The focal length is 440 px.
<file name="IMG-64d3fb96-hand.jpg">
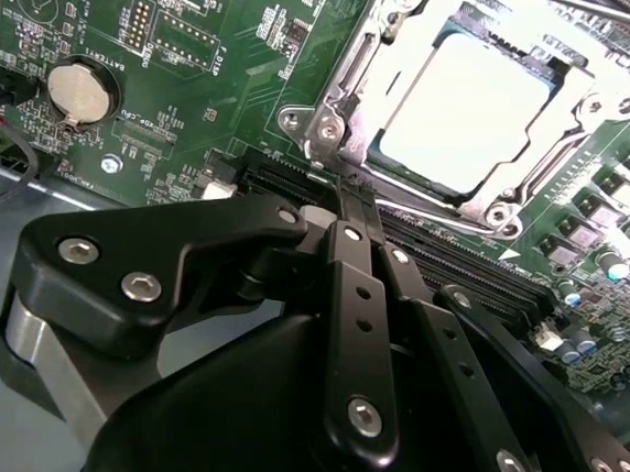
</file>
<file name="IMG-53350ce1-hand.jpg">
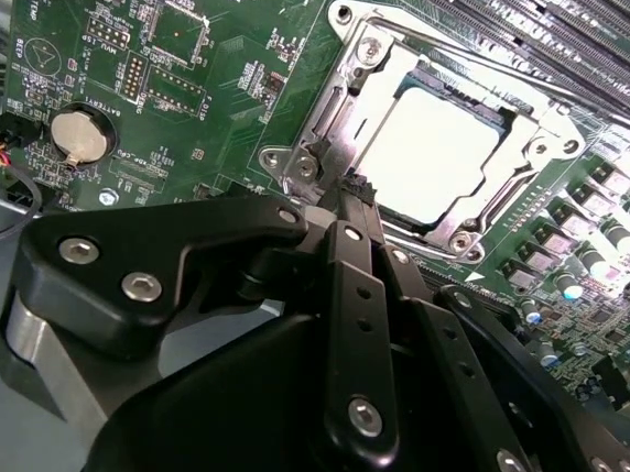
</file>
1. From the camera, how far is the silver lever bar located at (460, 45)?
about 13.7 cm
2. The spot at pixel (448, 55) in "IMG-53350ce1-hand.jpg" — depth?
about 13.9 cm
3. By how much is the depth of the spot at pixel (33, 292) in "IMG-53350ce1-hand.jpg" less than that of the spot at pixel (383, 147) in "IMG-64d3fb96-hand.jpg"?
7.6 cm
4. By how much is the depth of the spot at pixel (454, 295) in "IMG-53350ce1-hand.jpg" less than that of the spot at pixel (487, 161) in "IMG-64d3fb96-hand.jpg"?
2.5 cm
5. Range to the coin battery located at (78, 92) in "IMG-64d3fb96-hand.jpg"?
about 14.0 cm
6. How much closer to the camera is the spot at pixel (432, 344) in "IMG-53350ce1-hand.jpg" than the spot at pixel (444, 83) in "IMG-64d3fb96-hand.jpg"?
4.2 cm
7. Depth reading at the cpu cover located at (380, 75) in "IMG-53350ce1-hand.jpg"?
about 13.9 cm
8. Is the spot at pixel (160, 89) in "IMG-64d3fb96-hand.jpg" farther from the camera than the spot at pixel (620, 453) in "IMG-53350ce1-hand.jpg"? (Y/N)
Y
